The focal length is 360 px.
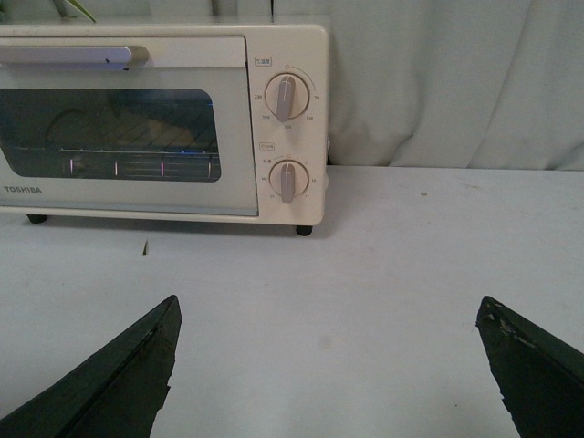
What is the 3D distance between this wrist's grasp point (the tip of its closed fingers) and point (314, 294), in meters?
0.21

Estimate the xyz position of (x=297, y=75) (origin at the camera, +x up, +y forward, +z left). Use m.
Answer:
(0.115, 0.280, -0.004)

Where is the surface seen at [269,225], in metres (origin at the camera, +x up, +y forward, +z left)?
(-0.003, 0.397, 0.025)

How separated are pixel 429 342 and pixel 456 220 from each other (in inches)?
7.44

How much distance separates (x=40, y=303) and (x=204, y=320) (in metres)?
0.15

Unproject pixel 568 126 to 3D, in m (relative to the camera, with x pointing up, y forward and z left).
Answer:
(0.128, 0.474, -0.364)

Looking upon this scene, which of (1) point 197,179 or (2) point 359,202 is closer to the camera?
(1) point 197,179

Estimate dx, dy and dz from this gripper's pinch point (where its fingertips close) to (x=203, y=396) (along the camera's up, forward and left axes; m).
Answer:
(-0.088, 0.131, 0.064)

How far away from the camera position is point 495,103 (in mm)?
465

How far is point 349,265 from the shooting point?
13.44 inches

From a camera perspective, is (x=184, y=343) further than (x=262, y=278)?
No

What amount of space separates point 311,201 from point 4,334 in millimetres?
268

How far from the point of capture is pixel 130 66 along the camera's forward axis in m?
0.29

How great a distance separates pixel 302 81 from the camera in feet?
0.92

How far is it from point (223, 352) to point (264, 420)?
59mm

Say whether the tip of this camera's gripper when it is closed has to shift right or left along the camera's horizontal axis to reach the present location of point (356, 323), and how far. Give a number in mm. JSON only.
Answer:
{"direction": "right", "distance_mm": 42}

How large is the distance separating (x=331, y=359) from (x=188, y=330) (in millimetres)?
110

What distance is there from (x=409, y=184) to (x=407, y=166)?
2.53 inches

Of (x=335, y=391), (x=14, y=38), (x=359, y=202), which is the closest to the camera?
(x=335, y=391)

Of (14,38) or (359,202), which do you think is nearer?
(14,38)

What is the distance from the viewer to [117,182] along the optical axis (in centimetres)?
35.7

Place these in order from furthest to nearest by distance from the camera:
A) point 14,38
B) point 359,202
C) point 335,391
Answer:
point 359,202, point 14,38, point 335,391

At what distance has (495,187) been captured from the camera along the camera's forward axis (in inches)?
18.57

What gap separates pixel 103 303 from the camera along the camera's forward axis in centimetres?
30.3

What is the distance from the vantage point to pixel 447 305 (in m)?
0.30

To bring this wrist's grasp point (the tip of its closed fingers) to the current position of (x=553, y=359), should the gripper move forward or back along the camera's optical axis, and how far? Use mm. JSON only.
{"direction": "back", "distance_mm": 26}

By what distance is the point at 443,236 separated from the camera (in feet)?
1.26
